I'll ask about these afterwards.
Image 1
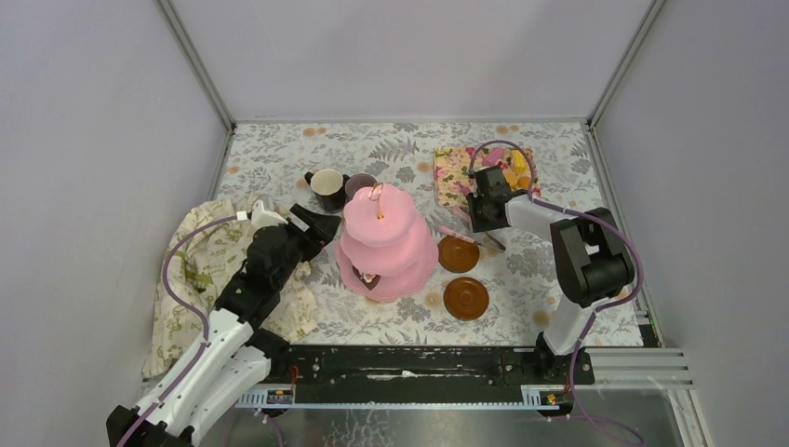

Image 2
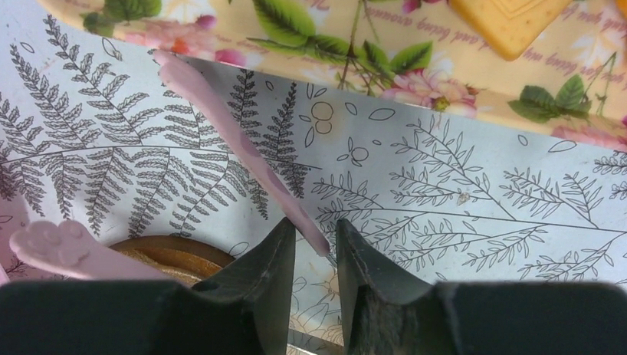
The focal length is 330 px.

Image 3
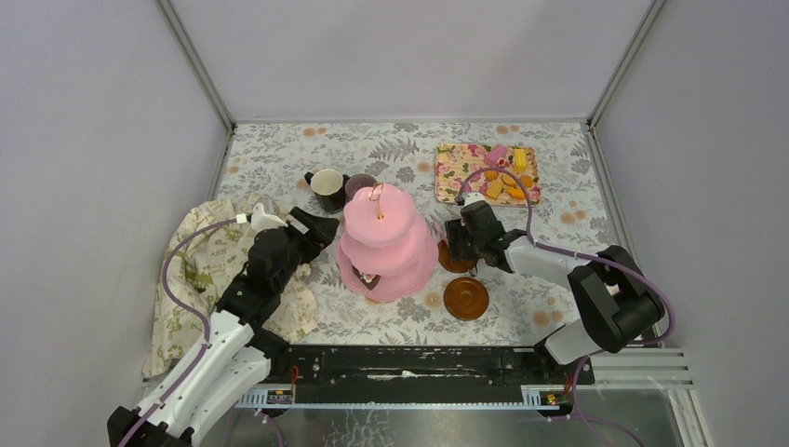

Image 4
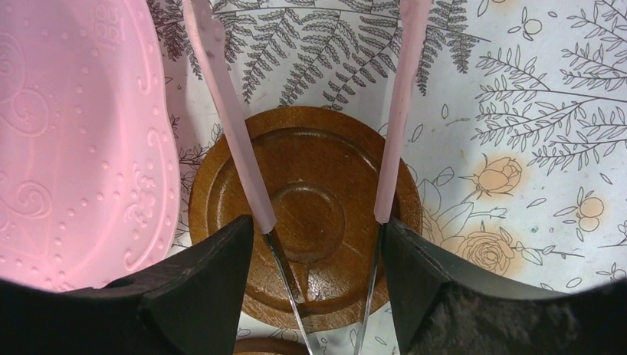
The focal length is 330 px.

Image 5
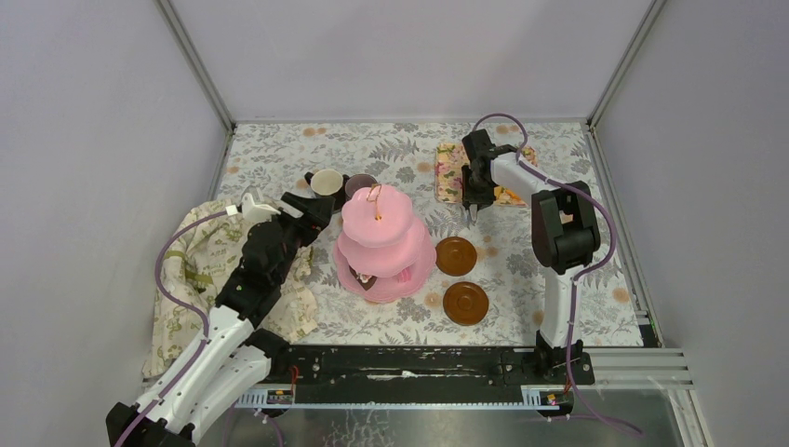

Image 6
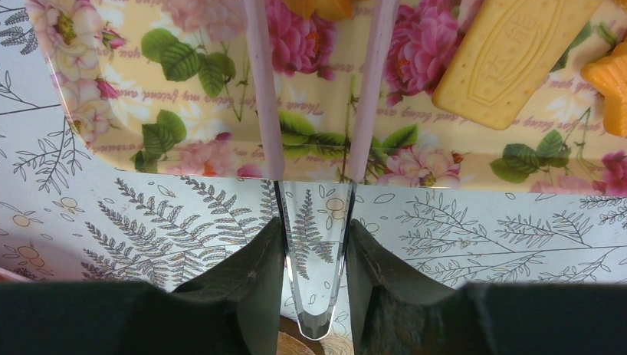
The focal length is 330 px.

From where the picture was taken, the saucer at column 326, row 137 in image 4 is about 0.15 metres away.
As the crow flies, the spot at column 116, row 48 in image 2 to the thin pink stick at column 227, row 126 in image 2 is 0.05 metres.
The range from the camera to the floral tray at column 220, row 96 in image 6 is 0.14 metres.
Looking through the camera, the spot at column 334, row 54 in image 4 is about 0.15 metres away.
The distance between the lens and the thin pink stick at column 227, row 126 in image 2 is 0.13 metres.
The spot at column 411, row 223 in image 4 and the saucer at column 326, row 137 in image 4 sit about 0.05 metres from each other.
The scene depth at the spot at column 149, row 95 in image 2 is 0.14 metres.
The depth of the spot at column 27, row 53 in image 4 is 0.16 metres.
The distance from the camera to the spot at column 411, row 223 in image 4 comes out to 0.15 metres.
